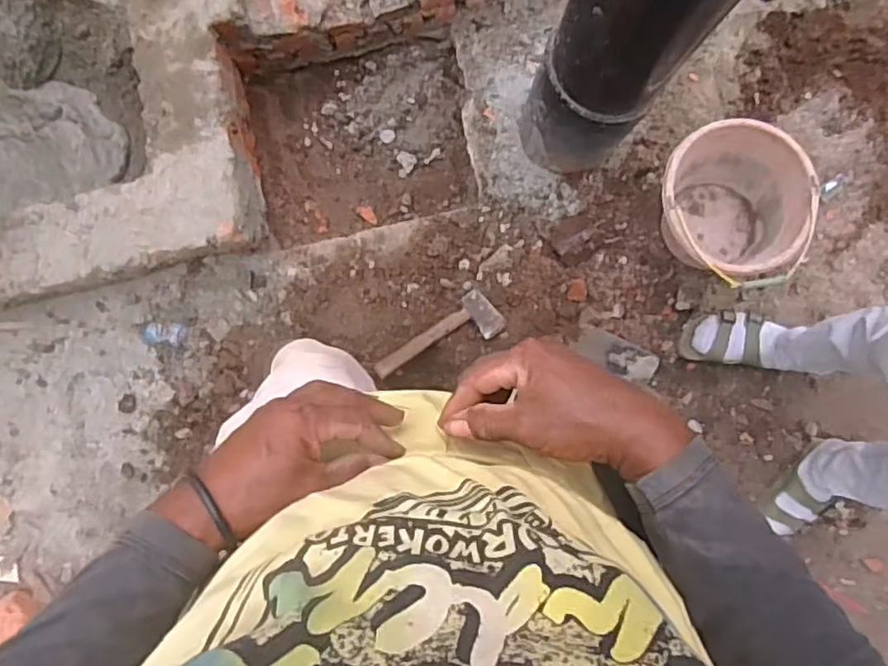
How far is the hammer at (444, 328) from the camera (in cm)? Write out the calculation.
Opposite edges: (381, 378), (486, 297)
True size parallel to the image plane ~ 27.0 cm
Size in the image = sqrt((486 - 381)**2 + (378 - 297)**2) = 133 px
Focal length ~ 630 px
Distance from the camera = focal length * true size / size in the image = 630 * 27.0 / 133 = 127.9 cm
